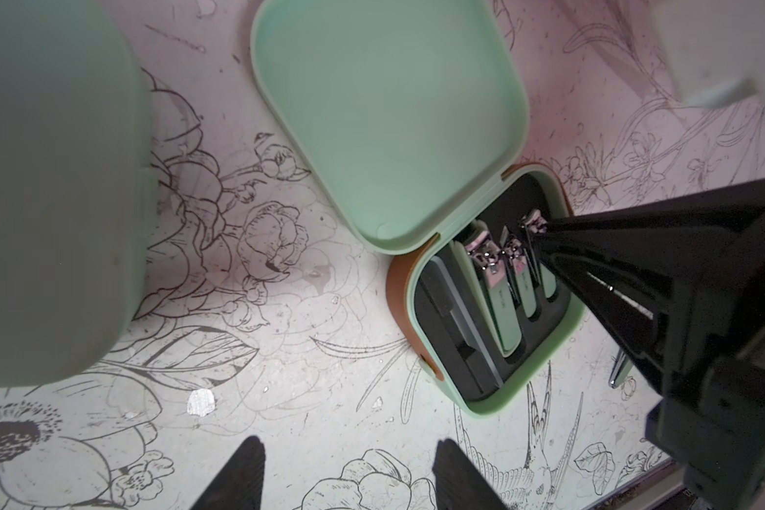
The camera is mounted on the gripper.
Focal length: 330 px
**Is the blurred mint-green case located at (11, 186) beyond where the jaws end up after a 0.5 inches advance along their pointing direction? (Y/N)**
Y

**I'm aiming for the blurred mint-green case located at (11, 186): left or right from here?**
left

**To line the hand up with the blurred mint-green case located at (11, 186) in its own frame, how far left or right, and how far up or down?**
3.5 inches to the left and 2.7 inches up

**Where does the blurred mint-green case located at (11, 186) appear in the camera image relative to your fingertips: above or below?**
above

